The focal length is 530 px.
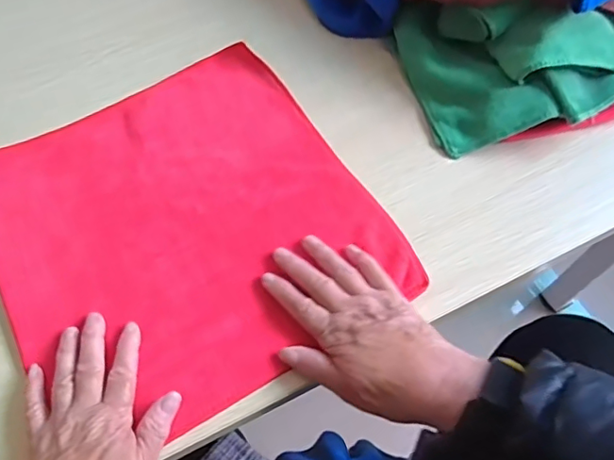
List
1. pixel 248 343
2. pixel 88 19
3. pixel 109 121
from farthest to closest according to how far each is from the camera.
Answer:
pixel 88 19, pixel 109 121, pixel 248 343

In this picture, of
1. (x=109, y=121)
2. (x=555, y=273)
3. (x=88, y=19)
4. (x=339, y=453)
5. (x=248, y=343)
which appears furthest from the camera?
(x=555, y=273)

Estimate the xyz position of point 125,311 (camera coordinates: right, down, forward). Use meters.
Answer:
(-0.147, 0.066, 0.415)

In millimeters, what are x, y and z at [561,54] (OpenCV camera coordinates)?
(223, -155, 492)

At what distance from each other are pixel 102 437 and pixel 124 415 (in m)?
0.021

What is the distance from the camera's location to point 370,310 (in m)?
0.396

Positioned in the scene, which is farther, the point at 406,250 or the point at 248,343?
the point at 406,250

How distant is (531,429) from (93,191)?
390 mm

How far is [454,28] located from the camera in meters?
0.554

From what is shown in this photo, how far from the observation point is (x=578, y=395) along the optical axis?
0.312m

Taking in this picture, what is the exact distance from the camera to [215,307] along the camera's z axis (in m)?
0.420

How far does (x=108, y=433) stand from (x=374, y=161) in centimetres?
33.5

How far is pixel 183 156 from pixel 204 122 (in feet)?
0.152

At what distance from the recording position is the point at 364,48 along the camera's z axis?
59.2 cm

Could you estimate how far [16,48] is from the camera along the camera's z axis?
0.736 m

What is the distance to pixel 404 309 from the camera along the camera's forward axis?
1.309 ft

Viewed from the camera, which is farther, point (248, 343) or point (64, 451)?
point (248, 343)

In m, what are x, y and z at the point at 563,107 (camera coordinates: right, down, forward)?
(0.226, -0.108, 0.494)

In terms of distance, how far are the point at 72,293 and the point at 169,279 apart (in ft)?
0.266

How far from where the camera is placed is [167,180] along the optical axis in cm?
48.0

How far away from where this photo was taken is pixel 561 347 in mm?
631

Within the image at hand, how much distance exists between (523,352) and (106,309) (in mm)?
485

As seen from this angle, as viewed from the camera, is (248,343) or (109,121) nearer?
(248,343)
